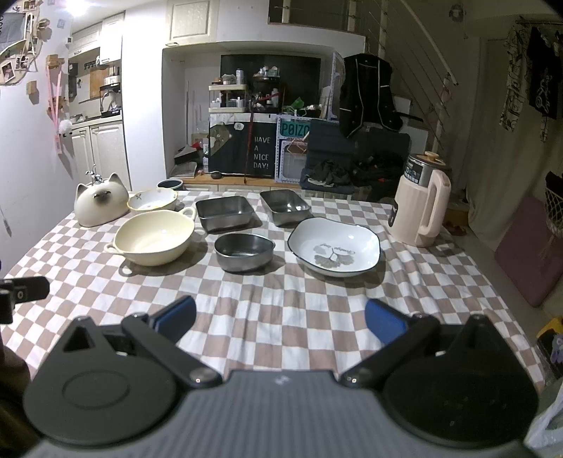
Of the cream two-handled bowl at column 154, row 237 and the small floral bowl at column 152, row 200, which one is farther from the camera? Tell me briefly.
The small floral bowl.
How far off is the beige electric kettle at column 421, row 204 from whoever took this picture, in cm? Tell me briefly.
About 55.3 centimeters from the camera.
i need the depth for the white leaf-print dish at column 334, row 251
Measure in cm. Tell me briefly.
57.1 centimeters from the camera.
What's the camera's distance to the white cat-shaped ceramic dome at column 100, row 203, in cm? Answer in a sentence.
The white cat-shaped ceramic dome at column 100, row 203 sits about 57.9 centimeters away.
How far into the scene is the spot at column 353, row 179, counting from the camera, in cm? Tell me briefly.
Approximately 192.9 centimeters.
The spot at column 71, row 117 or the spot at column 144, row 310, farther from camera? Answer in a sentence.
The spot at column 71, row 117 is further.
Would you say the spot at column 486, row 231 or the spot at column 384, row 323 is farther from the camera? Answer in a sentence.
The spot at column 486, row 231 is deeper.
